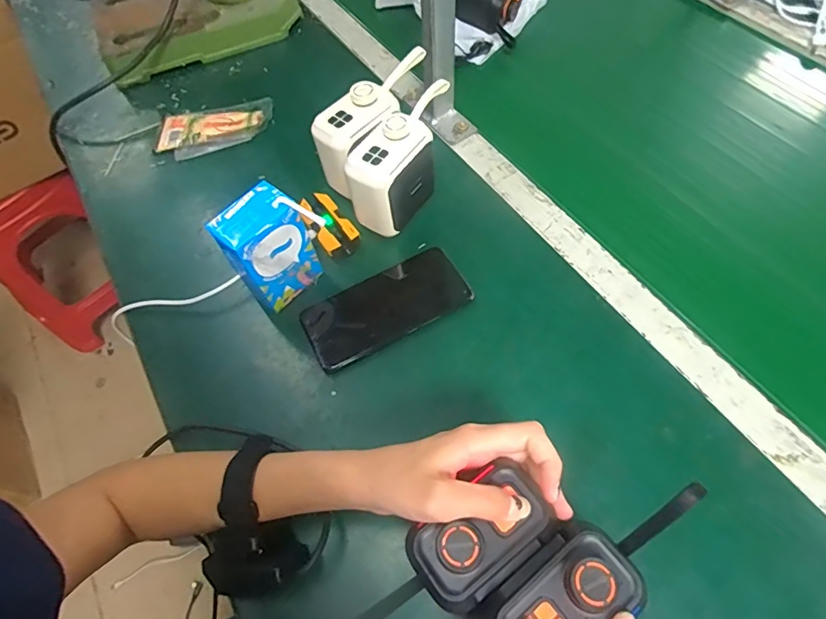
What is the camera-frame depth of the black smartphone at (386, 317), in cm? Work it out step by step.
Opposite edges: (310, 345), (459, 273)
Real size across the view ≈ 15.6 cm
Size in the image = √((459 - 310)² + (345 - 273)²) = 165 px
Focal length ≈ 490 px
Distance = focal length × real size / size in the image = 490 × 15.6 / 165 = 46.3 cm
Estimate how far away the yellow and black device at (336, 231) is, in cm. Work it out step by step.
Opposite edges: (301, 198), (350, 254)
Real size across the view ≈ 7.8 cm
Size in the image = √((350 - 301)² + (254 - 198)²) = 74 px
Distance = focal length × real size / size in the image = 490 × 7.8 / 74 = 51.6 cm
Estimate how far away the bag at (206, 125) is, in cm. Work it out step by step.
Opposite edges: (157, 141), (271, 119)
Real size across the view ≈ 14.6 cm
Size in the image = √((271 - 157)² + (141 - 119)²) = 116 px
Distance = focal length × real size / size in the image = 490 × 14.6 / 116 = 61.7 cm
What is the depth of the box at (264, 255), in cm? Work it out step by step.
Opposite edges: (240, 196), (310, 285)
Real size across the view ≈ 10.3 cm
Size in the image = √((310 - 240)² + (285 - 196)²) = 113 px
Distance = focal length × real size / size in the image = 490 × 10.3 / 113 = 44.7 cm
